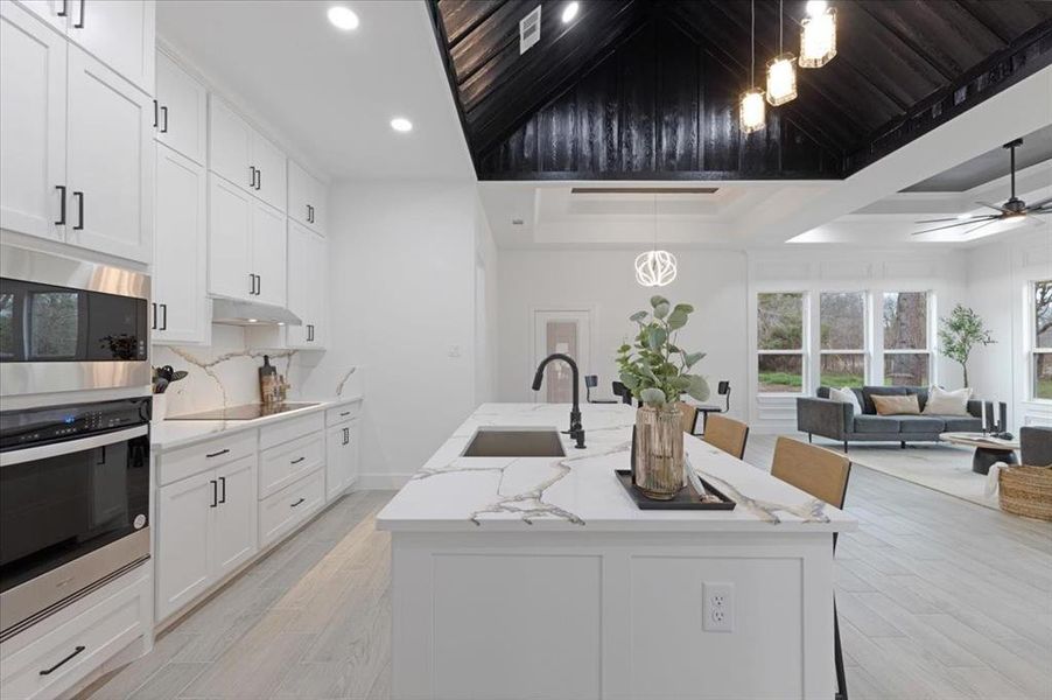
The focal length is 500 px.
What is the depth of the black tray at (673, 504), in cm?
125.8
